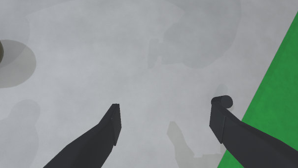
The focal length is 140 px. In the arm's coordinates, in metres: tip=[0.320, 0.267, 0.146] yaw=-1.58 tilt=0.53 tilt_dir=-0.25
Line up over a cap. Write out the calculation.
Cap: at (223, 101)
Spot straight below the gripper: (149, 113)
Error right in the image ≈ 0.101 m
Error up in the image ≈ 0.015 m
Image right, in the arm's axes = (cos(yaw), sin(yaw)) = (cos(-1.58), sin(-1.58)) = (-0.009, -1.000)
Image up, in the arm's axes = (-sin(yaw), cos(yaw)) = (1.000, -0.009)
Move = error right × image right + error up × image up = 0.101 × (-0.009, -1.000) + 0.015 × (1.000, -0.009) = (0.014, -0.101) m
New position = tip + move = (0.320, 0.267) + (0.014, -0.101) = (0.334, 0.166) m
Length of the move = √(0.014² + (-0.101)²) = 0.102 m
Lined up to begin with (within 0.02 m)? 0.102 ≥ 0.02, so no
